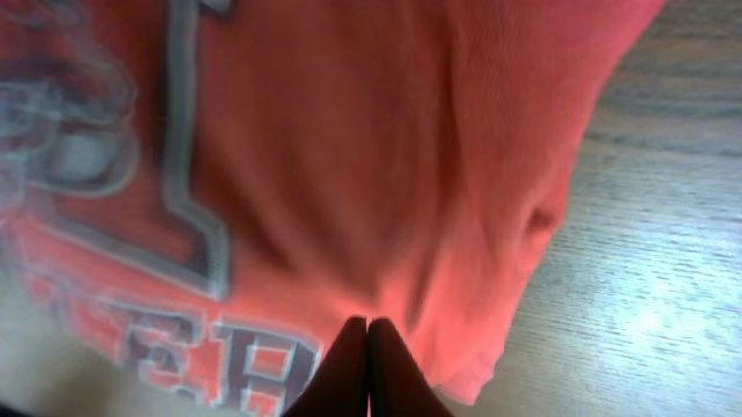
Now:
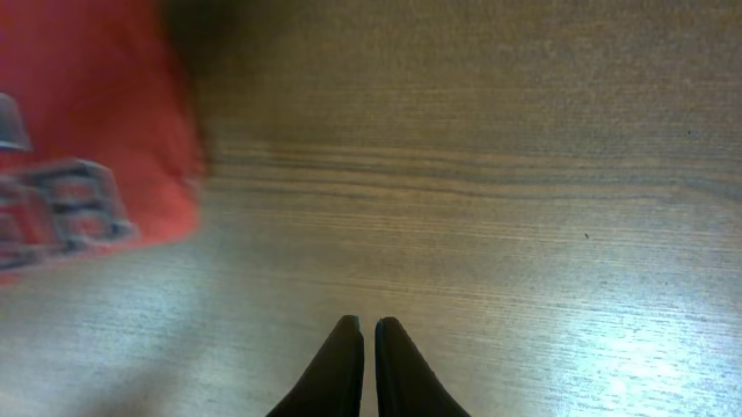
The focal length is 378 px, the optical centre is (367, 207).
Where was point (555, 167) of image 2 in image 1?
out of view
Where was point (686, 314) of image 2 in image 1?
out of view
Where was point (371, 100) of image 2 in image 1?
out of view
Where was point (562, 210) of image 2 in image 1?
out of view
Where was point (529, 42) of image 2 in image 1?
out of view
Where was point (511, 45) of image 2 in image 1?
out of view
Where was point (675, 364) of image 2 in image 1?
out of view
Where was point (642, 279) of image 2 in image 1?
out of view
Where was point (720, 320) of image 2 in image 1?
out of view
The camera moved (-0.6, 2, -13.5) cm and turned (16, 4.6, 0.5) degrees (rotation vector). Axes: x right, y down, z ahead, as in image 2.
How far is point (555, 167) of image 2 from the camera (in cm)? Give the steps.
In image 1: out of view, so can't triangulate
Depth by eye ≈ 23.7 cm
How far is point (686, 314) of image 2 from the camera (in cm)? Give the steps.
In image 1: out of view, so can't triangulate
Depth by eye ≈ 23.3 cm
